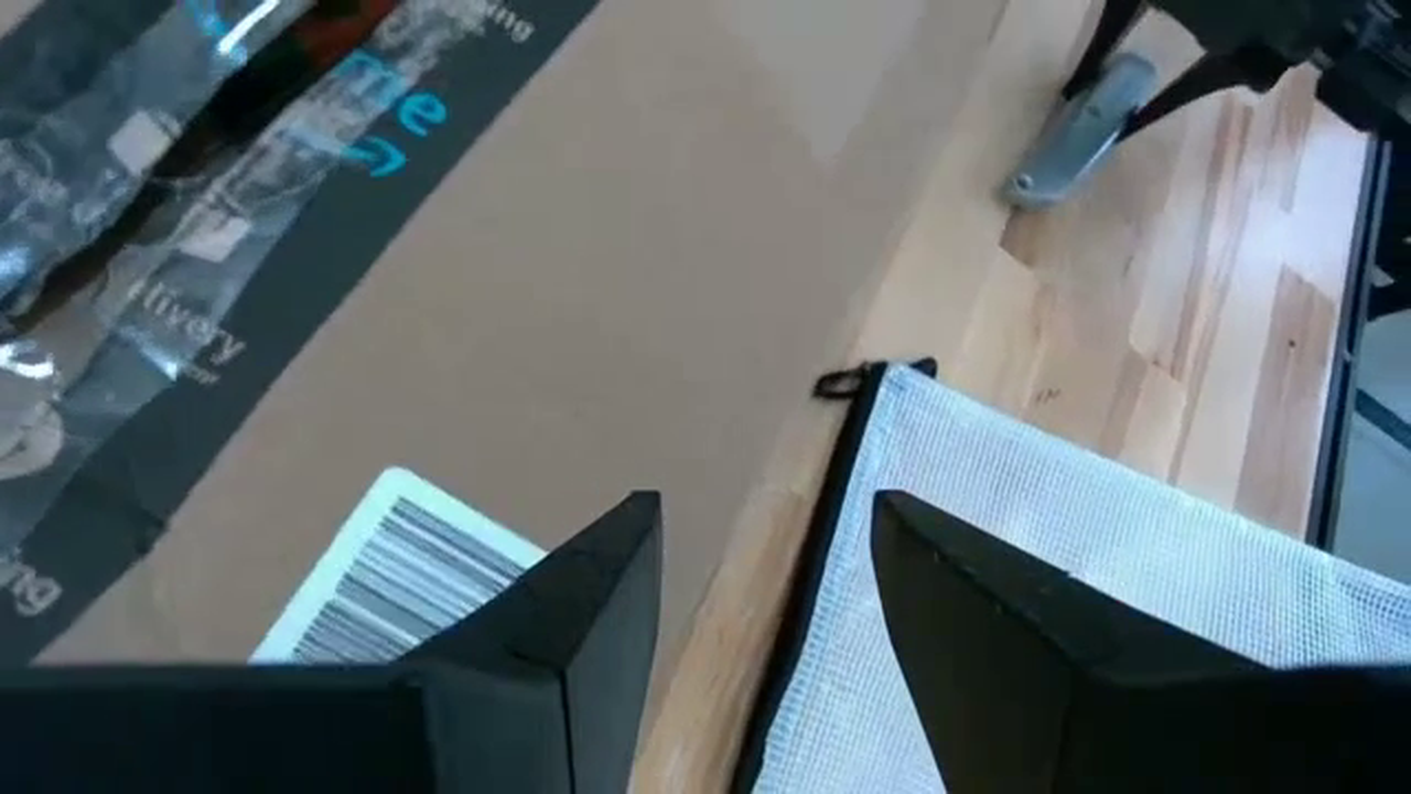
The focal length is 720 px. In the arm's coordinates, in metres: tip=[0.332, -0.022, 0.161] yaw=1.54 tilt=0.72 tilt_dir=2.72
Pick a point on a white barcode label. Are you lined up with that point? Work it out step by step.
White barcode label: at (419, 561)
Going straight down, the gripper lands at: (681, 560)
Error right in the picture ≈ -0.053 m
Error up in the picture ≈ -0.002 m
Picture right, in the arm's axes = (cos(yaw), sin(yaw)) = (cos(1.54), sin(1.54)) = (0.031, 1.000)
Picture up, in the arm's axes = (-sin(yaw), cos(yaw)) = (-1.000, 0.031)
Move = error right × picture right + error up × picture up = -0.053 × (0.031, 1.000) + (-0.002) × (-1.000, 0.031) = (0.000, -0.053) m
Goal = tip + move = (0.332, -0.022) + (0.000, -0.053) = (0.332, -0.075) m
Length of the move = √(0.000² + (-0.053)²) = 0.053 m
Lined up (within 0.02 m)? 0.053 ≥ 0.02, so no
